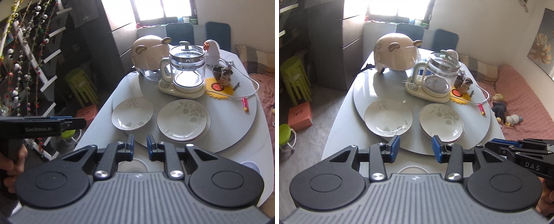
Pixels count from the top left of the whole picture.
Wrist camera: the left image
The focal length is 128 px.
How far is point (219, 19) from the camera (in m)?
1.067
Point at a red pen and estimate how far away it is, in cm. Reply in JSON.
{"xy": [245, 106], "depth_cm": 41.2}
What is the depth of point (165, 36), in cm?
150.7
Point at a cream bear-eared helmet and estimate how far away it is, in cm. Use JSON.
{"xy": [149, 51], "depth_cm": 59.7}
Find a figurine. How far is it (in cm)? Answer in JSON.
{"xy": [226, 77], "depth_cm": 48.9}
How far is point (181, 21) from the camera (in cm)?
134.6
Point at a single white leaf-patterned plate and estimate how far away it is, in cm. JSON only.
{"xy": [132, 115], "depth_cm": 55.9}
